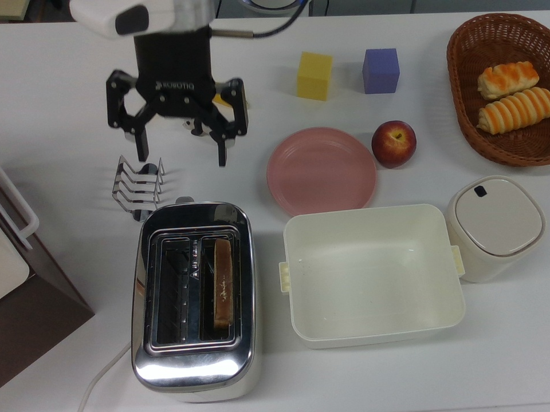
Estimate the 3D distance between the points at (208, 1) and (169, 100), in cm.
11.9
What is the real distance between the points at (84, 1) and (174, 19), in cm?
7.6
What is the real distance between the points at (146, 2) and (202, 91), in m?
0.119
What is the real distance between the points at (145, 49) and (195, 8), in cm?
6.6
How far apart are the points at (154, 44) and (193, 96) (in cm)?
7.4
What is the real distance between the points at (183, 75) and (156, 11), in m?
0.071
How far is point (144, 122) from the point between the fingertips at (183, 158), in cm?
6.6
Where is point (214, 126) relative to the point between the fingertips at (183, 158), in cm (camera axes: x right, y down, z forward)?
4.5, -3.2, -4.0
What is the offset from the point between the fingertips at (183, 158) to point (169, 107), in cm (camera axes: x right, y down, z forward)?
0.0, -5.1, -5.5
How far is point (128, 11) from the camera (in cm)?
43.7
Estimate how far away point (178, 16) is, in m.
0.467
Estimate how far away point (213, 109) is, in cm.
57.7
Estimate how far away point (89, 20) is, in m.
0.439
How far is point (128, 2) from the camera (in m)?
0.437
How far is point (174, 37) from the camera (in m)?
0.492
